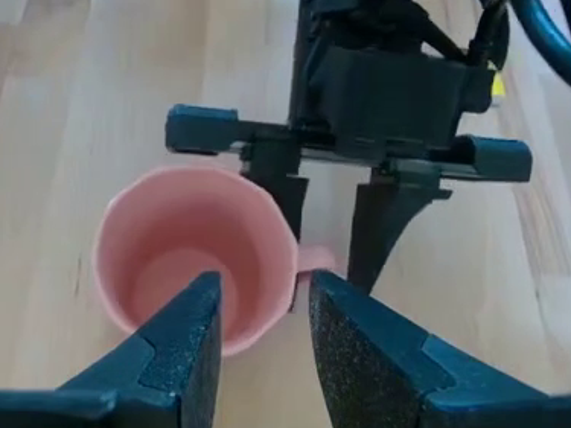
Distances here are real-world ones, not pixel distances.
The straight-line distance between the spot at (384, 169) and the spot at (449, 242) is 5 inches.
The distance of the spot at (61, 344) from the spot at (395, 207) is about 8 inches.
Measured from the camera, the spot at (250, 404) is 11 inches away.
